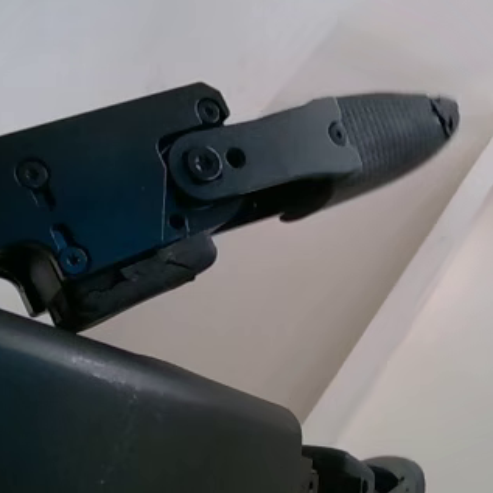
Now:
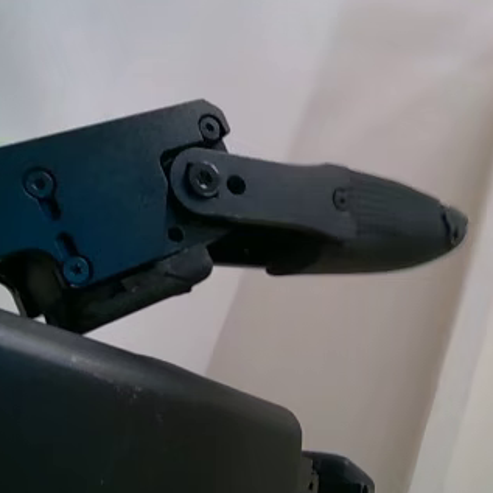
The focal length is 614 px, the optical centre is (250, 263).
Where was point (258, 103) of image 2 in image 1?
[225, 70]
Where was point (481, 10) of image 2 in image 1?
[476, 77]
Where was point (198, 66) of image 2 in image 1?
out of view
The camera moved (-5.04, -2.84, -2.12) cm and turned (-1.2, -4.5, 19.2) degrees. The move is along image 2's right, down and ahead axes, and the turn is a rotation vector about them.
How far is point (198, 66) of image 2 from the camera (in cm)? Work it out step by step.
Same point in image 1: out of view, so can't triangulate
Depth ≈ 47.4 cm
